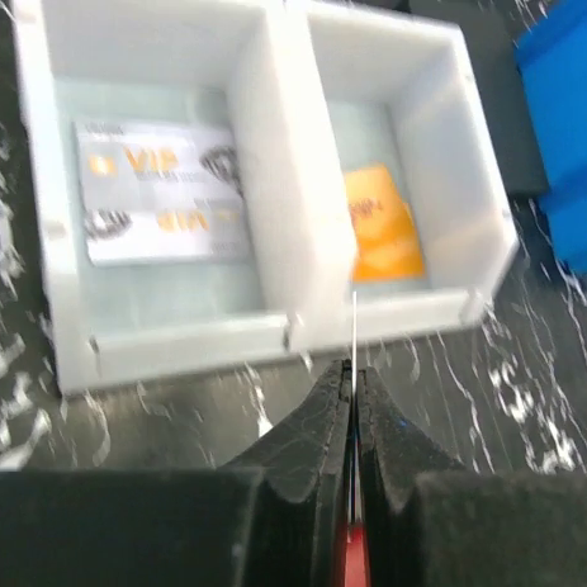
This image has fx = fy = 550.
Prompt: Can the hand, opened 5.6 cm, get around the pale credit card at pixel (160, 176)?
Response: No.

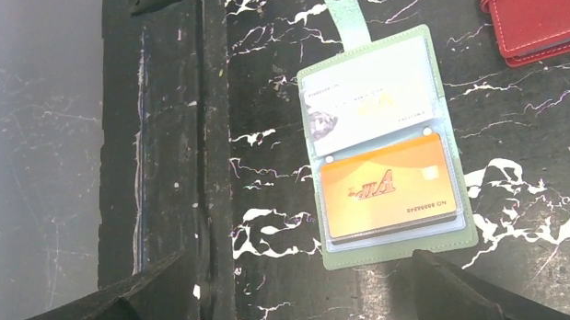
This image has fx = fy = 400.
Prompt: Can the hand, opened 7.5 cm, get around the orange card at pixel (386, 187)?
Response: Yes.

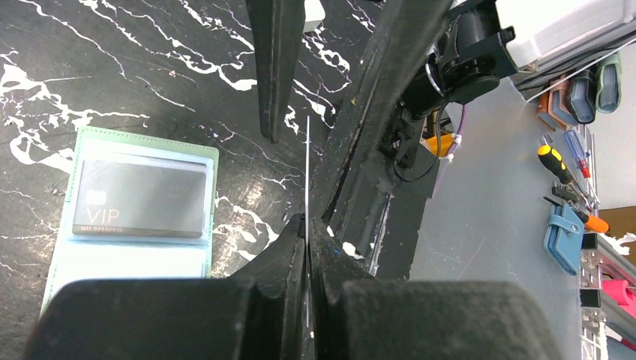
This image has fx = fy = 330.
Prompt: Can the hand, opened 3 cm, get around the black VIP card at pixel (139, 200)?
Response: No.

